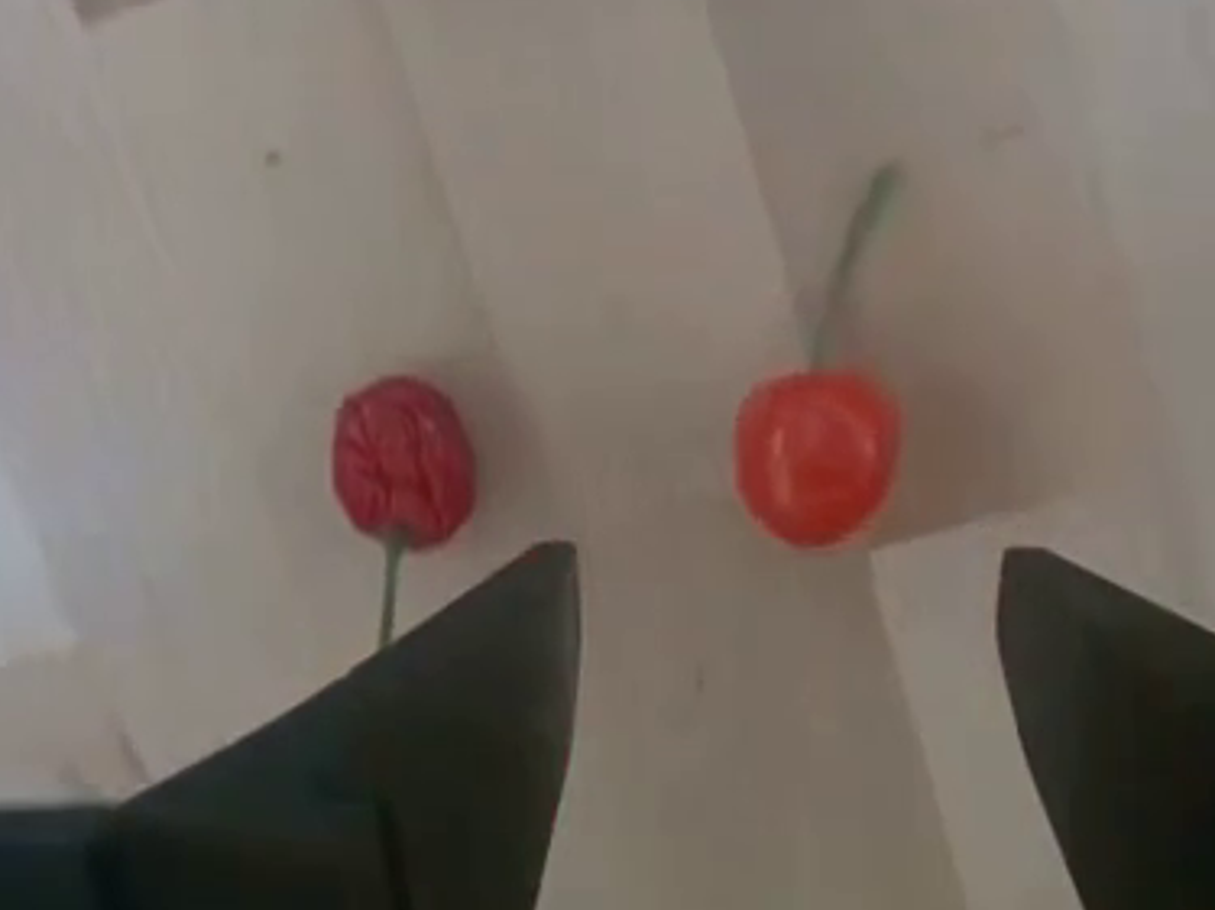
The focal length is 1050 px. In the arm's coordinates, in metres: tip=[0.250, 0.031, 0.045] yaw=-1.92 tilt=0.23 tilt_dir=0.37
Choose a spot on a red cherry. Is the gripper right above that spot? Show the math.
Red cherry: at (811, 458)
Going straight down, the gripper lands at: (824, 518)
Gap right in the picture ~ -0.002 m
Gap up in the picture ~ 0.008 m
Picture right, in the arm's axes = (cos(yaw), sin(yaw)) = (cos(-1.92), sin(-1.92)) = (-0.342, -0.940)
Picture up, in the arm's axes = (-sin(yaw), cos(yaw)) = (0.940, -0.342)
Move = gap right * picture right + gap up * picture up = -0.002 * (-0.342, -0.940) + 0.008 * (0.940, -0.342) = (0.008, -0.001) m
Goal = tip + move = (0.250, 0.031) + (0.008, -0.001) = (0.258, 0.030) m
Length of the move = sqrt(0.008**2 + (-0.001)**2) = 0.008 m
Lined up (within 0.02 m)? 0.008 < 0.02, so yes
